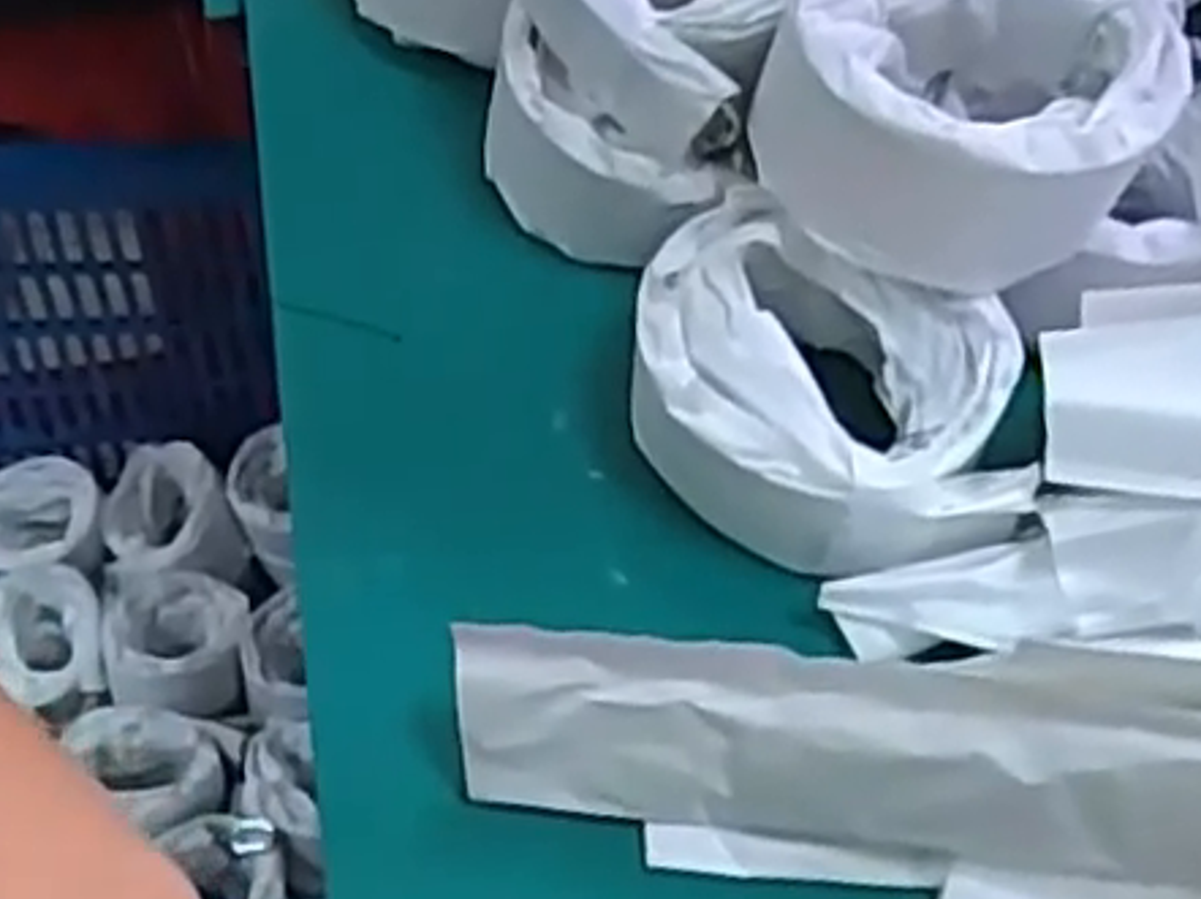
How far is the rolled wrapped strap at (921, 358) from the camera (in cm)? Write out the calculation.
Edge pixels: (630, 381), (1020, 381)
Physical span ≈ 10.2 cm
Apparent span = 1020 - 630 = 390 px
Focal length ≈ 1660 px
Distance from the camera = focal length × physical span / apparent span = 1660 × 10.2 / 390 = 43.4 cm
